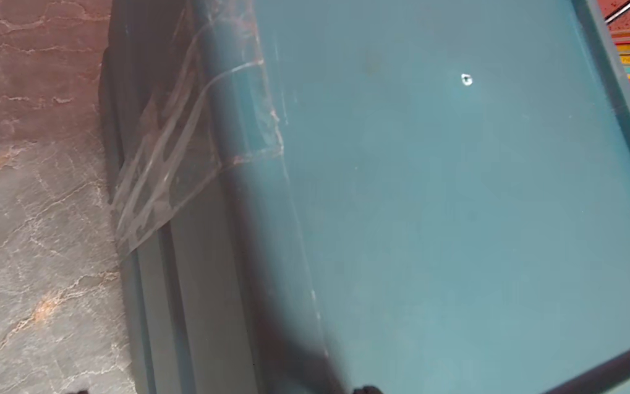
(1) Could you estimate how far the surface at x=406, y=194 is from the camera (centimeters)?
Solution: about 13 centimeters
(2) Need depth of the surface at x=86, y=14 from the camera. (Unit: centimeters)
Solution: about 30 centimeters
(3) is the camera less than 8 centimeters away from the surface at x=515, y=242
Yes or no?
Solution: no
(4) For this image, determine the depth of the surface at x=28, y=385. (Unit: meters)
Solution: about 0.23 meters
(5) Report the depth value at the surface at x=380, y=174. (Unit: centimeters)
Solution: about 13 centimeters
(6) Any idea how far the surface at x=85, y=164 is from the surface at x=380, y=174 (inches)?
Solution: about 10 inches
